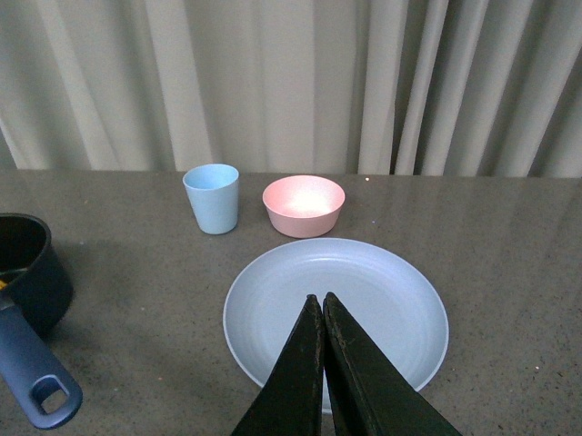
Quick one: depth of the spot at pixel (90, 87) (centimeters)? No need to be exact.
approx. 61 centimeters
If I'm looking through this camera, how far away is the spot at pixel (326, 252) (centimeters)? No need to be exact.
approx. 46 centimeters
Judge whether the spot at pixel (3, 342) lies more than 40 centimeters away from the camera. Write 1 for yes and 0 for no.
0
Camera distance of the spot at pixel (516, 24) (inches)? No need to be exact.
approx. 21 inches
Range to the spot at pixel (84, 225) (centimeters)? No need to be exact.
approx. 55 centimeters
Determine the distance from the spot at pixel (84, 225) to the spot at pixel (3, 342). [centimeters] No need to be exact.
approx. 32 centimeters
